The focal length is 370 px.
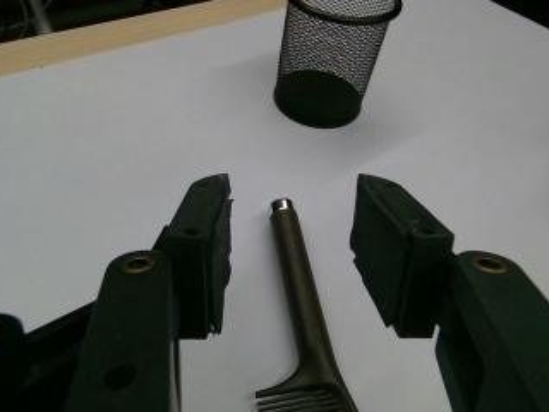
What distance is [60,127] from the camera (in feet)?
0.975

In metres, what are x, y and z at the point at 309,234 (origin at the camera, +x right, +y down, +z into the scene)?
(0.024, 0.020, 0.259)

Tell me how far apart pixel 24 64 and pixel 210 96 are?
0.206m

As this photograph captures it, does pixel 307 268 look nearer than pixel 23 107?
Yes

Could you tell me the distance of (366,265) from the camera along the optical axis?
0.333 ft

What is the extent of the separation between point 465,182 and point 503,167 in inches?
1.87

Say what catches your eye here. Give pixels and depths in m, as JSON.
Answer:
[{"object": "dark rigid plastic comb", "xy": [301, 301], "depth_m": 0.212}]

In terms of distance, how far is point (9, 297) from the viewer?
208mm

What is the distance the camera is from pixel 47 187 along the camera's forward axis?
259 millimetres

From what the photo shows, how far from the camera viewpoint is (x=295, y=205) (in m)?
0.274

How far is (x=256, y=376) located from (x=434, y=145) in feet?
0.826

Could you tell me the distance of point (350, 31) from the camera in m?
0.260

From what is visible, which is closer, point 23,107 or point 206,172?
point 206,172

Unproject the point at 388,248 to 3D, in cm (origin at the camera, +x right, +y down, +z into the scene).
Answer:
(2.7, 1.0, 8.7)

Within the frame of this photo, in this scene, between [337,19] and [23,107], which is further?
[23,107]

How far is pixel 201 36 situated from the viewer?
0.409m

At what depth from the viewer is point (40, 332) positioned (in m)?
0.065

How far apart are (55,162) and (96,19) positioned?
167.3 centimetres
